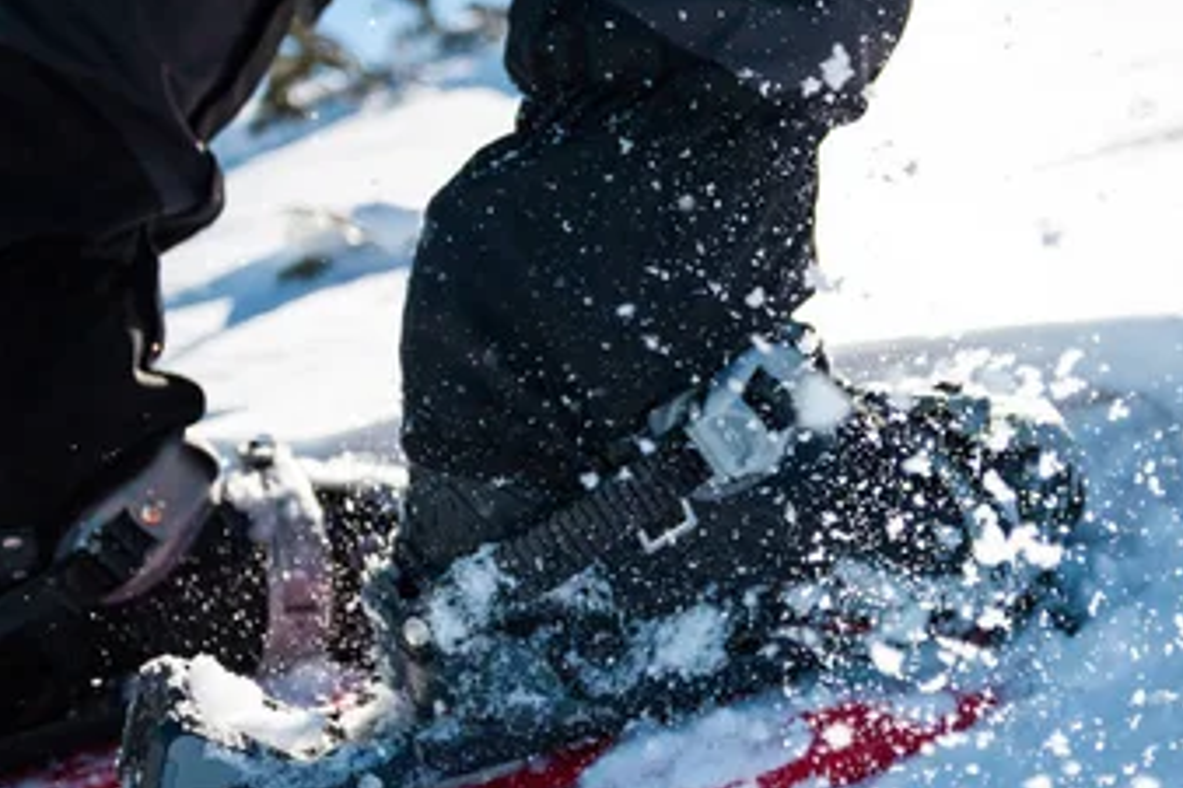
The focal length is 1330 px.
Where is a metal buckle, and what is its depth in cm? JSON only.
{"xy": [743, 422], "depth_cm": 50.6}
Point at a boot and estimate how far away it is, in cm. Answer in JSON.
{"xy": [733, 558], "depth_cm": 54.9}
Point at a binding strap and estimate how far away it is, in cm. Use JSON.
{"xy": [684, 464], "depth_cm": 50.8}
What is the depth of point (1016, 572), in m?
0.595
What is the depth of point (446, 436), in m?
0.513
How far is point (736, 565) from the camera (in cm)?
55.3
